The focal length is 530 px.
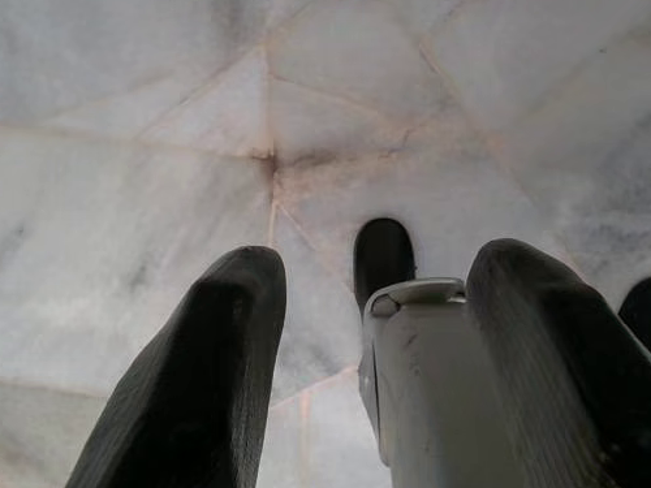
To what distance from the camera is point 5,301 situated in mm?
692

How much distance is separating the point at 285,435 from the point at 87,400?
0.859ft

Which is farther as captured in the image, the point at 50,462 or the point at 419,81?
the point at 50,462

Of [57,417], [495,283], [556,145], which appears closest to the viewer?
[495,283]

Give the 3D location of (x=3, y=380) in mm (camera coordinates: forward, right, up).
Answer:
(703, -422, -179)

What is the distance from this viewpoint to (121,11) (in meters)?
0.647

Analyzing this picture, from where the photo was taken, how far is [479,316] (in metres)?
0.098

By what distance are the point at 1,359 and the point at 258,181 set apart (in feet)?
1.349

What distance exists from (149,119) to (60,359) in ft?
1.086

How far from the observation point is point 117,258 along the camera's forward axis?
67.5 cm

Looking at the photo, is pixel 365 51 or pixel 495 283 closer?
pixel 495 283

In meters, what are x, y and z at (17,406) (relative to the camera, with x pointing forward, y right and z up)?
(0.705, -0.404, -0.213)

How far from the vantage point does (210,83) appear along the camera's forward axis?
2.124 feet

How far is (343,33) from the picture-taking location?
0.632 metres

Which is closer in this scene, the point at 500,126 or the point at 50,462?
the point at 500,126

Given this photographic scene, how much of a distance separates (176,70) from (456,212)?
38.4 centimetres

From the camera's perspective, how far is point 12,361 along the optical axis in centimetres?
69.9

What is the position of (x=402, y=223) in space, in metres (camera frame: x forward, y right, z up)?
(0.642, 0.093, 0.025)

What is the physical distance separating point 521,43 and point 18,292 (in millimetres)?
701

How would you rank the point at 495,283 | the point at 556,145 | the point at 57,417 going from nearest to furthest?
the point at 495,283 → the point at 556,145 → the point at 57,417

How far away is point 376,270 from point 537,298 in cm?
54.4

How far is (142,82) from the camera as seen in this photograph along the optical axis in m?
0.653

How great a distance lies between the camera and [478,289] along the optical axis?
0.100 meters
